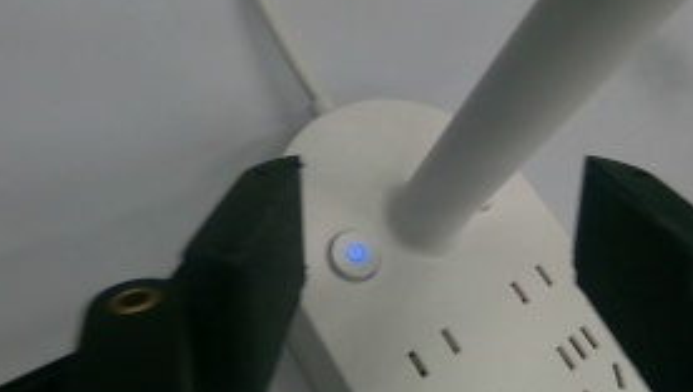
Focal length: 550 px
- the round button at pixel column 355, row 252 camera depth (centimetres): 16.6
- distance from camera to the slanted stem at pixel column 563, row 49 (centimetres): 10.0
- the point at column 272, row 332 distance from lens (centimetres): 8.2
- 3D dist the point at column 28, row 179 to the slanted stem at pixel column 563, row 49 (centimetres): 16.9
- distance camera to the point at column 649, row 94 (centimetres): 29.5
